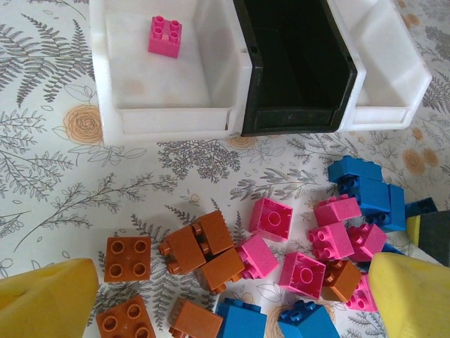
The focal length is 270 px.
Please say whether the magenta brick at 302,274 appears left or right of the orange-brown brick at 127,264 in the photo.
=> Right.
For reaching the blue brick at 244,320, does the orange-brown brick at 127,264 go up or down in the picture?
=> Down.
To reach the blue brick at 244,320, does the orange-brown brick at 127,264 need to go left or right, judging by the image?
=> Right.
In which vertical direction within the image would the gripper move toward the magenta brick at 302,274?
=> Down.
